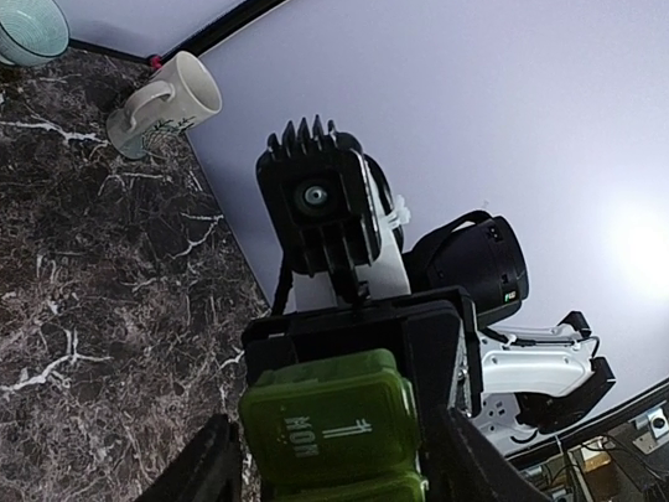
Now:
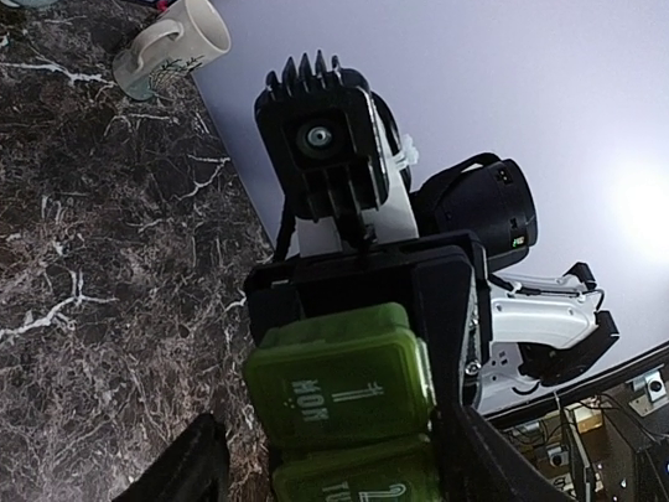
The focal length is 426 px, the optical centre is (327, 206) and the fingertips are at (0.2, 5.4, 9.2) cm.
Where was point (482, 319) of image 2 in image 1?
[472, 369]
